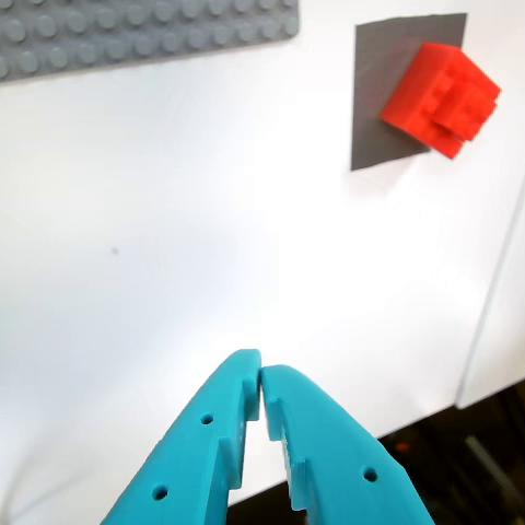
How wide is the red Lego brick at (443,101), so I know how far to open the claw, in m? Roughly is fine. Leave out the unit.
0.03
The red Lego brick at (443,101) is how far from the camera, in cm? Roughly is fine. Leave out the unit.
13
